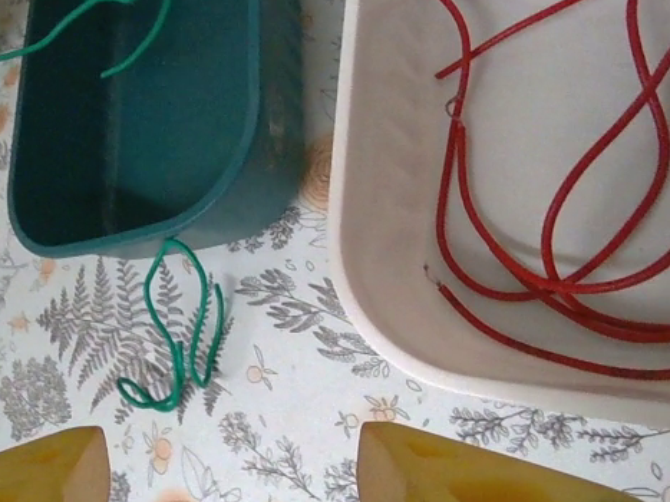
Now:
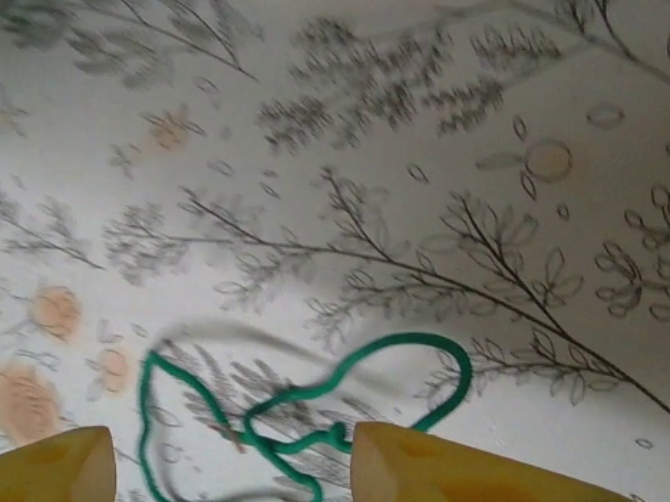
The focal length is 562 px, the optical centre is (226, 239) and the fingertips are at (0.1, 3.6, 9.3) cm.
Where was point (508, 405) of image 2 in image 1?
out of view
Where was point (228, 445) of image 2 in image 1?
out of view
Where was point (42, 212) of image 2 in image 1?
[278, 447]
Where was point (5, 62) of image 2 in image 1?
[264, 335]
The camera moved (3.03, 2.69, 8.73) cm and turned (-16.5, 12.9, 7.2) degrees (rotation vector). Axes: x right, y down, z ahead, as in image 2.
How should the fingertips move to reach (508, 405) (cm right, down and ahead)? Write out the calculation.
In image 1: out of view, so can't triangulate
Depth by eye ≈ 13.0 cm
Right of the camera = (x - centre x) × depth / focal length = (508 - 226) × 13.0 / 562 = 6.5 cm
Down from the camera = (y - centre y) × depth / focal length = (405 - 239) × 13.0 / 562 = 3.8 cm
Offset = (right, down, depth) - fingertips = (6.5, 3.8, 13.0) - (0.1, 3.6, 9.3) = (6.4, 0.2, 3.7) cm
Would closing now pinch that exact spot? no
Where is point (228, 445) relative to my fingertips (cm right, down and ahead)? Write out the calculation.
In image 1: out of view, so can't triangulate
Depth by eye ≈ 16.0 cm
Right of the camera = (x - centre x) × depth / focal length = (228 - 226) × 16.0 / 562 = 0.1 cm
Down from the camera = (y - centre y) × depth / focal length = (445 - 239) × 16.0 / 562 = 5.9 cm
Offset = (right, down, depth) - fingertips = (0.1, 5.9, 16.0) - (0.1, 3.6, 9.3) = (0.0, 2.3, 6.7) cm
Would closing now pinch that exact spot? no
